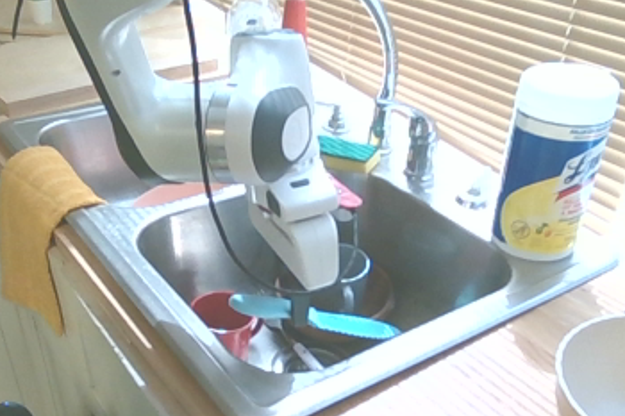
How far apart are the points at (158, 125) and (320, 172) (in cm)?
18.5
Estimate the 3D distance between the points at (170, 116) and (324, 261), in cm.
21.3
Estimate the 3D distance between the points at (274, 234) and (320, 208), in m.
0.113
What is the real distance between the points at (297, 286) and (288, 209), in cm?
14.0
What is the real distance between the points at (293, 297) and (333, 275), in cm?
10.3
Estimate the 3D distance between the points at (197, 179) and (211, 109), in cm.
7.0
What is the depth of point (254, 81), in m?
0.650
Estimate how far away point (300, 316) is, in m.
0.867
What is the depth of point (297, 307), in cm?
85.5
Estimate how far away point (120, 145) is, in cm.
67.5
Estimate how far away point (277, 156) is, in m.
0.643
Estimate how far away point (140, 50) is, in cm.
62.9
